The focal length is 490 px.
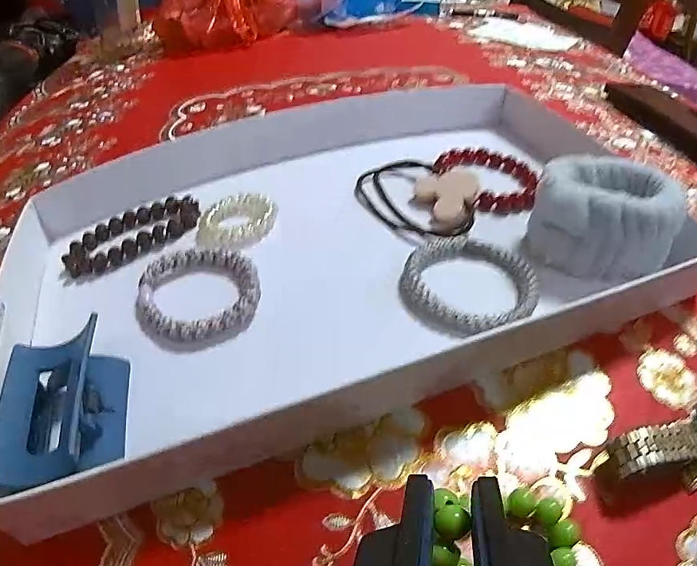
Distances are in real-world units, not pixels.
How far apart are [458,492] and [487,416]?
0.108 ft

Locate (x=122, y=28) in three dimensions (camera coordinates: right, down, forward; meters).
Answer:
(-0.361, -0.401, 0.627)

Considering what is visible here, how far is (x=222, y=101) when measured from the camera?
423mm

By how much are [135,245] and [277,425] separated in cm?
15.5

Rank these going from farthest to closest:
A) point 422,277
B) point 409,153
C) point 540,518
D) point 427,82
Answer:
point 427,82
point 409,153
point 422,277
point 540,518

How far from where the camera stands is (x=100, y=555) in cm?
13.8

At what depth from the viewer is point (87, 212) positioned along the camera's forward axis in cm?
28.1

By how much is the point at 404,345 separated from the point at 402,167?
0.14 m

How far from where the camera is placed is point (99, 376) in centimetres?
17.9

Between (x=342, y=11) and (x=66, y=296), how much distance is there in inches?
21.26

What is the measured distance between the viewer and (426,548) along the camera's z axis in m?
0.09

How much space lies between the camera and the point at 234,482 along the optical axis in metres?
0.16

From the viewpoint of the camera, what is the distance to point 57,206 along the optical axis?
0.889ft

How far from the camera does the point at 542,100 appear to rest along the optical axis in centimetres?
40.6

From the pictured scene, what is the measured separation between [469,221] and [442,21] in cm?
55.5

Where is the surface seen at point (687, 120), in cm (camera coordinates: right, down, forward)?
(29.7, -16.8, 35.9)

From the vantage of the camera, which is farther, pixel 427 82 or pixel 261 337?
pixel 427 82

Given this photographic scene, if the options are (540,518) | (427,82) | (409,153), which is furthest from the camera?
(427,82)

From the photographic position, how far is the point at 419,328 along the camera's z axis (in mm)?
199

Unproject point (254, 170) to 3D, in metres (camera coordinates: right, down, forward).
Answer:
(-0.061, -0.072, 0.307)

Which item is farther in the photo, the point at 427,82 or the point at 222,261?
the point at 427,82

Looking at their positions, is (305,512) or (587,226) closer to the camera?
(305,512)

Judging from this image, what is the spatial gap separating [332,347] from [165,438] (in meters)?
0.07
